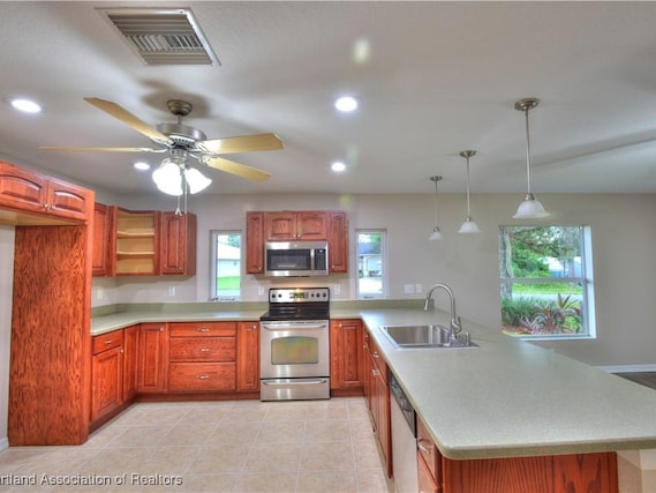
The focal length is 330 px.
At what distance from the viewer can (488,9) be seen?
1155mm

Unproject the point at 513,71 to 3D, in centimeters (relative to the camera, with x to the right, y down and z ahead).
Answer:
(88, -83, 153)

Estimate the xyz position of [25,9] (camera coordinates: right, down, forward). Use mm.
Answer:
(-1065, -835, 1213)

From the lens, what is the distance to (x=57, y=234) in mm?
2760

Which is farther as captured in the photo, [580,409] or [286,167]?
[286,167]

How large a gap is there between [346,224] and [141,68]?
2.74 meters

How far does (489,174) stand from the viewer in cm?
334

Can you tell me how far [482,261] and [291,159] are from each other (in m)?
2.87

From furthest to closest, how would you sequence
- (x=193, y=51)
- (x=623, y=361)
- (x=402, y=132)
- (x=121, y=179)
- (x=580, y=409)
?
(x=623, y=361)
(x=121, y=179)
(x=402, y=132)
(x=193, y=51)
(x=580, y=409)

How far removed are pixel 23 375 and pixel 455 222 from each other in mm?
4536

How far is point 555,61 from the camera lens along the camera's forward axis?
1.45 metres

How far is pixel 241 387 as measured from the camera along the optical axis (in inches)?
141

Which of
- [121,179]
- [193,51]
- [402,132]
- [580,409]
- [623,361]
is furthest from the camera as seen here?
[623,361]

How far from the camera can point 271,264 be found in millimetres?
3908

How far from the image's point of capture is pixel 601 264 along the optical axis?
13.9ft

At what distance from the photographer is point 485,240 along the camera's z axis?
424 centimetres

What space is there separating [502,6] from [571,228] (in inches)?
168

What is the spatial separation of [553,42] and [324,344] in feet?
10.2

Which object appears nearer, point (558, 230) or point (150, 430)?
point (150, 430)

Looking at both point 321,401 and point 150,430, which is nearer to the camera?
point 150,430

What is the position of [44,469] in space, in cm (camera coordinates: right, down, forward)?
(-198, 156, 240)

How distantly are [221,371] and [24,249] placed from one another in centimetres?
201

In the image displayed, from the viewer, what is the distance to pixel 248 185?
12.3ft
